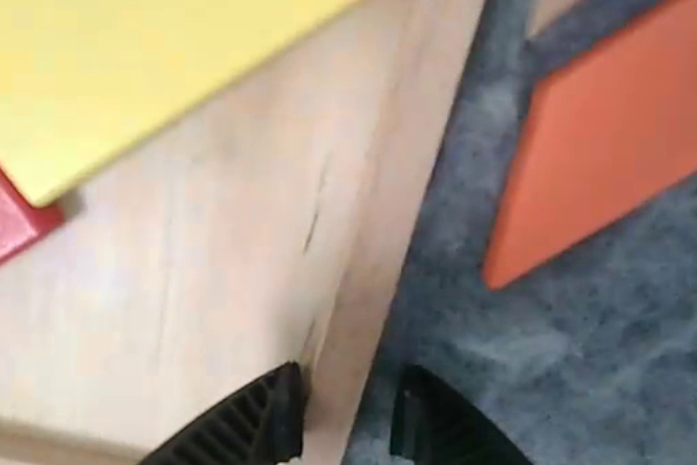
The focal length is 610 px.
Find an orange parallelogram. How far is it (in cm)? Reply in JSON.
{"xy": [635, 127], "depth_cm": 9.8}
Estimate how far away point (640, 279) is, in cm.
11.7
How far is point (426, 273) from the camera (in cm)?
11.7
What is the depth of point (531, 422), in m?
0.128
